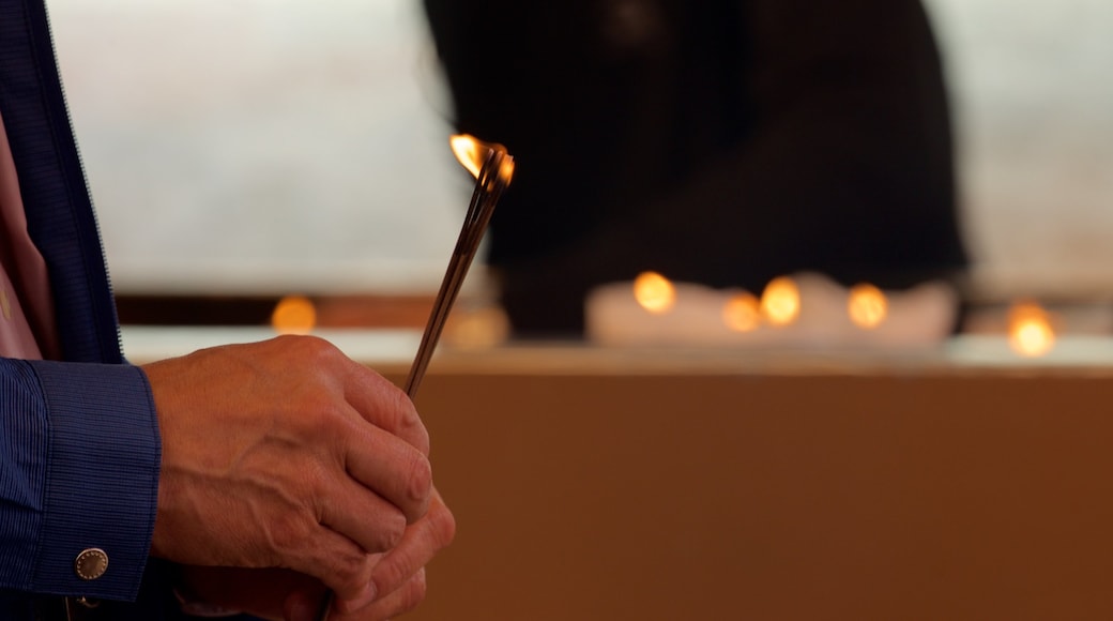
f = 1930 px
**Question:** depth from camera for the jacket cuff seen at (96, 479)
I need it in inches. Answer in JSON.
**Answer:** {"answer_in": 31.7}

**Question:** depth from camera for point (40, 250)
I need it in inches. Answer in JSON.
**Answer:** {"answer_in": 36.0}

**Question:** depth from camera for point (94, 336)
I need it in inches. Answer in JSON.
**Answer:** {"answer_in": 36.7}

**Question:** depth from camera for point (292, 458)
I need it in inches. Answer in JSON.
**Answer:** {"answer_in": 32.9}

**Question:** depth from camera for point (143, 418)
I need it in inches. Answer in JSON.
**Answer:** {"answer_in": 32.1}

**Question:** I need the actual distance from point (94, 336) to the jacket cuff seen at (96, 479), not the on-screen one. I need it in inches. Answer in JSON.
**Answer:** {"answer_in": 5.6}

